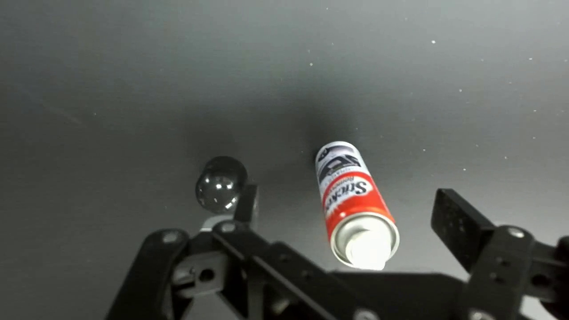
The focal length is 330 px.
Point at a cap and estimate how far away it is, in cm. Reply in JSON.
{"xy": [368, 247], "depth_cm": 23.3}
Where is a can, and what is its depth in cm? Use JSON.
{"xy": [360, 221], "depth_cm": 23.8}
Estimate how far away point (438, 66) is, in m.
0.333
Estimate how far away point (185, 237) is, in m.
0.109
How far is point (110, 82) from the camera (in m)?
0.343
